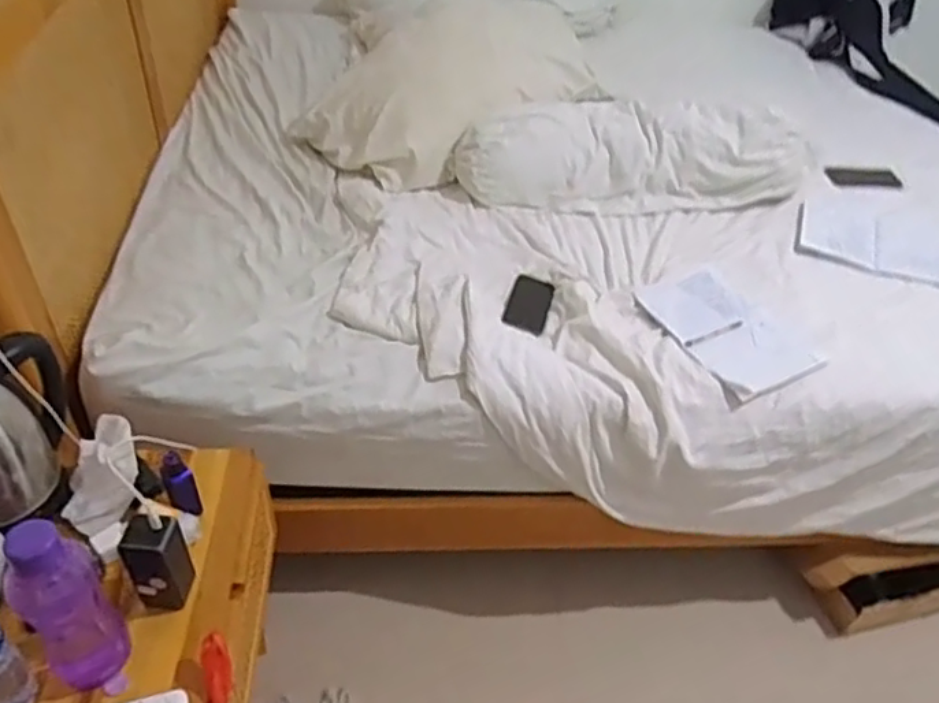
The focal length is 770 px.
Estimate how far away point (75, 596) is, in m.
0.799
